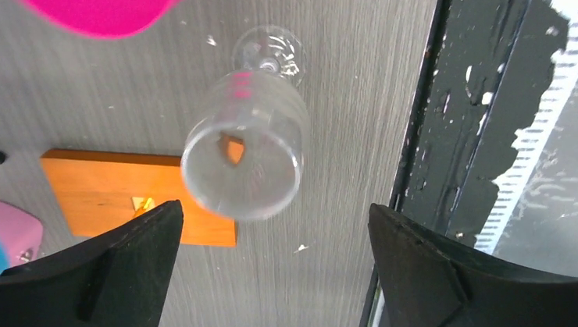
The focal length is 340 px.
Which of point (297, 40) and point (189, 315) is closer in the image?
point (297, 40)

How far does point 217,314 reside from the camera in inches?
21.57

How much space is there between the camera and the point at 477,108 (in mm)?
328

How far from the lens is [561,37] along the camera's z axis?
28.9 centimetres

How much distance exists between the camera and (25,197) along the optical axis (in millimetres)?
417

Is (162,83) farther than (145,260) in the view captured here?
Yes

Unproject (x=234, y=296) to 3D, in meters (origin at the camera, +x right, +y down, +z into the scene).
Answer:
(-0.084, 0.205, 0.517)

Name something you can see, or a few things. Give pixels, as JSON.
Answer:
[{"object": "clear wine glass", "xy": [244, 156]}]

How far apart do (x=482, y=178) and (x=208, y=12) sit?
326 millimetres

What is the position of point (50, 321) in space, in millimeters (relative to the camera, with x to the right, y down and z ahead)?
(-45, 30, 62)

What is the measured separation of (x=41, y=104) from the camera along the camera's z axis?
1.124ft

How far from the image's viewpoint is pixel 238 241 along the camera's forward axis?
0.448 metres

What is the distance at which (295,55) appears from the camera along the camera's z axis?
12.10 inches

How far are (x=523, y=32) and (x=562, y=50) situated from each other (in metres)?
0.042

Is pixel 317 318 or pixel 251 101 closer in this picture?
pixel 251 101

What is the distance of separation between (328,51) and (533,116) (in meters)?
0.210

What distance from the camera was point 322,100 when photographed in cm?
33.1

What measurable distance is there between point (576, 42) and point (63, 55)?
1.507 feet
